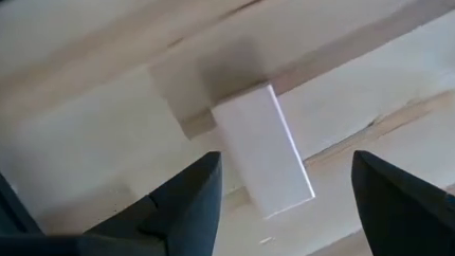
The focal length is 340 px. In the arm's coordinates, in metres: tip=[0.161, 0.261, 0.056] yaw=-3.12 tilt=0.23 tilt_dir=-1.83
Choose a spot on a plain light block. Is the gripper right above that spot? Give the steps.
Plain light block: at (262, 161)
Spot straight below the gripper: (274, 129)
Gap right in the image ≈ -0.005 m
Gap up in the image ≈ -0.015 m
Image right, in the arm's axes = (cos(yaw), sin(yaw)) = (cos(-3.12), sin(-3.12)) = (-1.000, -0.022)
Image up, in the arm's axes = (-sin(yaw), cos(yaw)) = (0.022, -1.000)
Move = gap right × image right + gap up × image up = -0.005 × (-1.000, -0.022) + (-0.015) × (0.022, -1.000) = (0.005, 0.015) m
New position = tip + move = (0.161, 0.261) + (0.005, 0.015) = (0.166, 0.276) m
Distance to move = √(0.005² + 0.015²) = 0.016 m
Lined up (within 0.02 m)? 0.016 < 0.02, so yes
